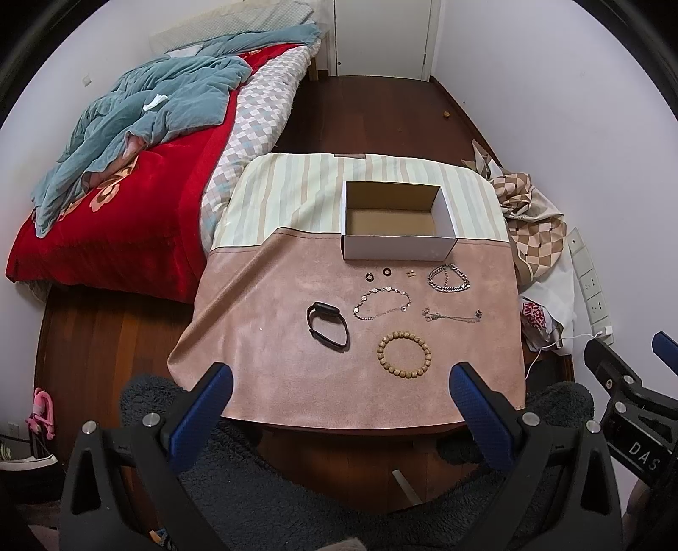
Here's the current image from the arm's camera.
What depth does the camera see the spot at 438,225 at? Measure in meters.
about 0.439 meters
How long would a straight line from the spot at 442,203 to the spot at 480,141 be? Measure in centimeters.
about 132.6 centimeters
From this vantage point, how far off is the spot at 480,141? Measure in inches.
about 49.4 inches
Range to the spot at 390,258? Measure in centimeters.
about 42.7 centimeters
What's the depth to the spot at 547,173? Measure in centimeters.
about 75.6 centimeters
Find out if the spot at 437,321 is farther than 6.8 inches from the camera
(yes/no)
yes
